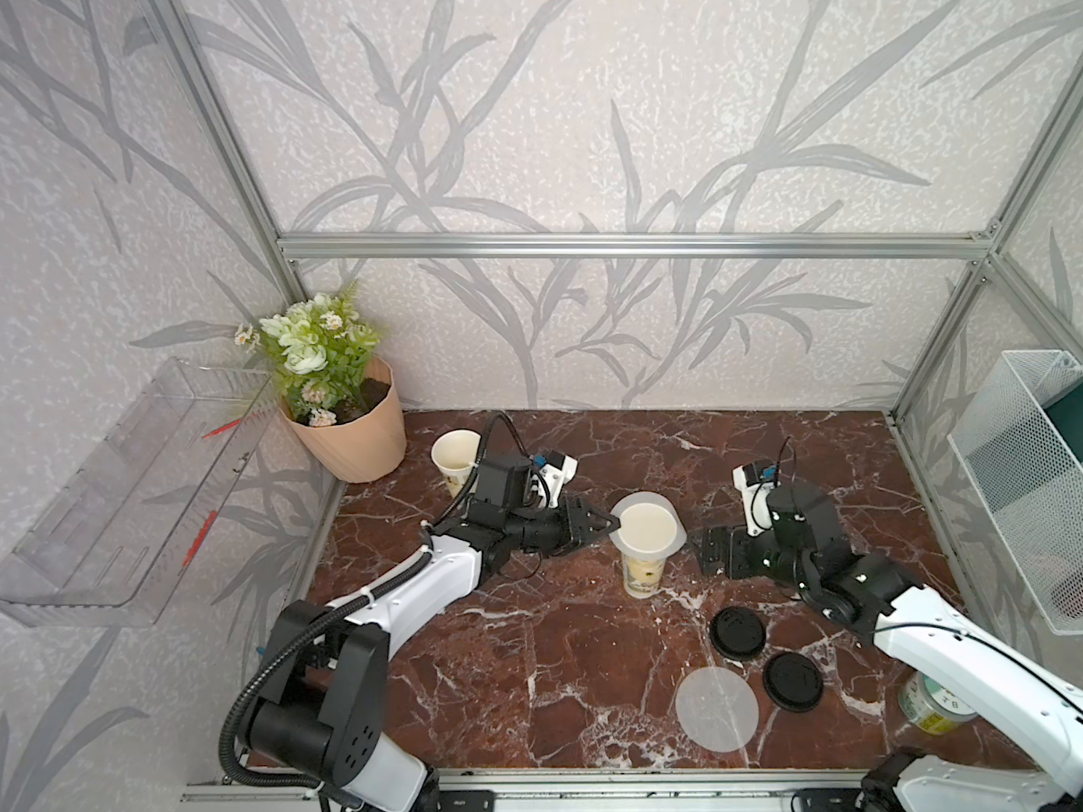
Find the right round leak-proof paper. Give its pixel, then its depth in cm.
(716, 708), 84.7 cm
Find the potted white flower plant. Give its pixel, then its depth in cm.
(339, 395), 103.8 cm
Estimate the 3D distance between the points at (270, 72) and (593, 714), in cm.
100.0
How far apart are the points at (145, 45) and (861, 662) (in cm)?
128.8
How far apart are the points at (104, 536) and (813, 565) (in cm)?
79.5
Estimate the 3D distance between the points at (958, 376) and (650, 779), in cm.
90.8
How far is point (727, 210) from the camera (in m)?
0.941
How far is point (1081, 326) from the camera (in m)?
0.815
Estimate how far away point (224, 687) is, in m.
0.859
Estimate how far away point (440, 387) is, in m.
1.220
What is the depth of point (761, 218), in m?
0.953
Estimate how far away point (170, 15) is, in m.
0.711
